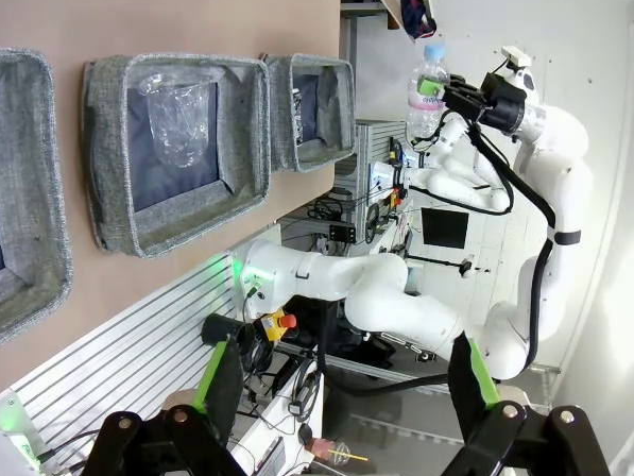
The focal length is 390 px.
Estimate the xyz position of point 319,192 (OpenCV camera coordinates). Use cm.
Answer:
(0.5, -11.8, 100.6)

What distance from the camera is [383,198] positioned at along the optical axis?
6.882ft

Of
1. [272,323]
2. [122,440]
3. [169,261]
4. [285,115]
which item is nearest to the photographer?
[122,440]

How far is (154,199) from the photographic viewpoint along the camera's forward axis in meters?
0.485

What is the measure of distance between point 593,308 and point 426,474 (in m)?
2.138

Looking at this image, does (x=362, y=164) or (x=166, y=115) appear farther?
(x=362, y=164)

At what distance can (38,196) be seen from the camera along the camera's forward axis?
11.39 inches

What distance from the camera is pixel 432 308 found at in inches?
32.70

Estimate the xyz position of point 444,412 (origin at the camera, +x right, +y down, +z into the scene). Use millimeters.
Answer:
(1109, 1522, 3002)

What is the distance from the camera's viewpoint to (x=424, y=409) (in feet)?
10.107

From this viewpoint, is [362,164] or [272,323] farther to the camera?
[362,164]

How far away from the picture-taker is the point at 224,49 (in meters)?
0.556

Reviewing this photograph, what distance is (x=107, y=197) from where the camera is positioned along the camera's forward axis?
369 mm

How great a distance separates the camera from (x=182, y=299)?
79.0 cm

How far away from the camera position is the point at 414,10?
212.9cm

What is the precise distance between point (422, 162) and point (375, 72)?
145.8 centimetres

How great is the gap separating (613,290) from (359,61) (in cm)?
310.4

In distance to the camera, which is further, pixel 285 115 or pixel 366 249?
pixel 366 249

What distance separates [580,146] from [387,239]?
66.73 inches

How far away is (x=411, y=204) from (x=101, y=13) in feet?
8.065

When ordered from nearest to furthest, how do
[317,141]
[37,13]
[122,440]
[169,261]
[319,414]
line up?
[122,440] < [37,13] < [169,261] < [317,141] < [319,414]

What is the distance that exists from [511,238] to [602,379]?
5.122 feet

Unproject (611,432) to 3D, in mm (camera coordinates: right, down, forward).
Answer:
(2027, 1334, 1840)
